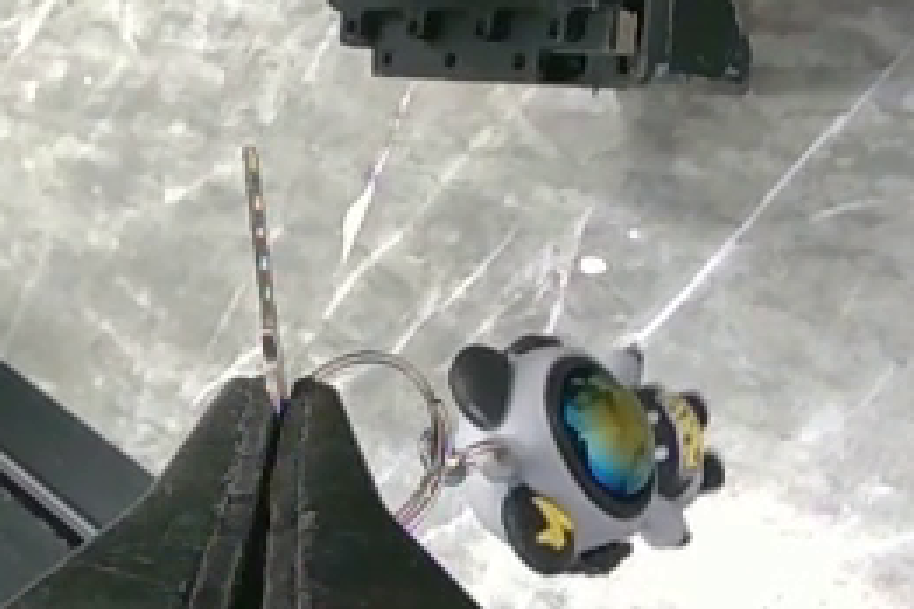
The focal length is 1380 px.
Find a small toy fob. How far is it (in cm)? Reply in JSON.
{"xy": [590, 456], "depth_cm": 16.4}
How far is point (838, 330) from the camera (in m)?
0.35
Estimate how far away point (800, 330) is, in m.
0.35
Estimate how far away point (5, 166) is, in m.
0.57
